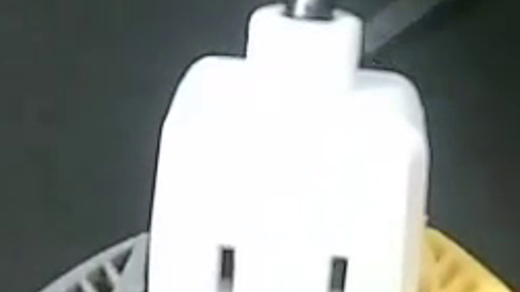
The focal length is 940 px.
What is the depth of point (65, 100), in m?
0.230
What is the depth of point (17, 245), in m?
0.229
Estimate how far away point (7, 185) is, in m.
0.232
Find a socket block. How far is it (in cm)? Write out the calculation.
Pixel: (282, 181)
Endpoints: (151, 233), (419, 263)
Size in pixels = √((419 − 151)² + (263 − 233)²) = 270 px
True size ≈ 3.1 cm
Distance = focal length × true size / size in pixels = 940 × 3.1 / 270 = 10.8 cm
